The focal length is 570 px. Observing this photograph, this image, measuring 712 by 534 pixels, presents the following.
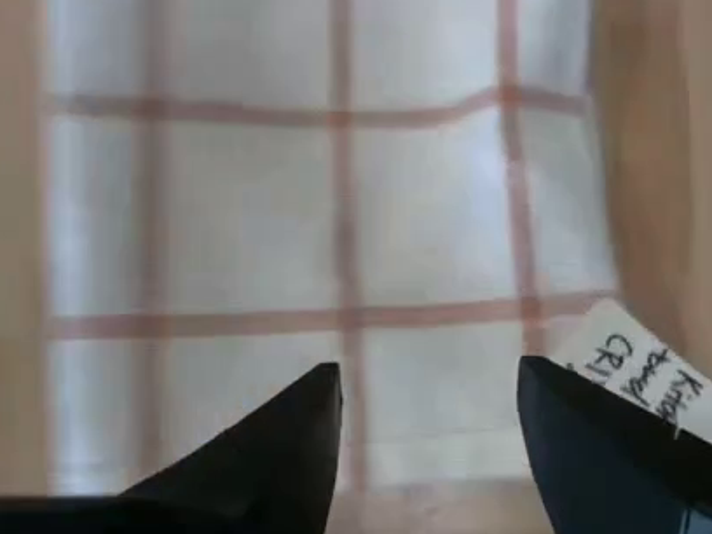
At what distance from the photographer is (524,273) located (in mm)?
179

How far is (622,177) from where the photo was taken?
18.2 cm

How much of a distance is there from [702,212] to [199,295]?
0.165m

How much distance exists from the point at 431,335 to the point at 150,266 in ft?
0.290

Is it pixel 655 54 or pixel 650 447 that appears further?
pixel 655 54

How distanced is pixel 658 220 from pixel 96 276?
0.587 ft

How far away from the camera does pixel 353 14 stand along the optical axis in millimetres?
181

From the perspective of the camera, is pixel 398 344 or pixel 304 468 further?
pixel 398 344

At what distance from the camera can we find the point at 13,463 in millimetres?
169

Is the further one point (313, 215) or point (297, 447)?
point (313, 215)

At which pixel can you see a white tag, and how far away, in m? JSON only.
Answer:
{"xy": [644, 381], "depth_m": 0.178}

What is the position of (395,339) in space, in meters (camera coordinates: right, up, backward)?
(0.012, -0.023, -0.176)

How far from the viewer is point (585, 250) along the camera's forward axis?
180 mm

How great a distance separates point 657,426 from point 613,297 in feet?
0.381

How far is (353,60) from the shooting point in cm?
18.0

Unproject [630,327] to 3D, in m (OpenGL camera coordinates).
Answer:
(0.090, -0.020, -0.179)

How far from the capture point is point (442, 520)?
173 millimetres

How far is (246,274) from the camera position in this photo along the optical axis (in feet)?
0.574
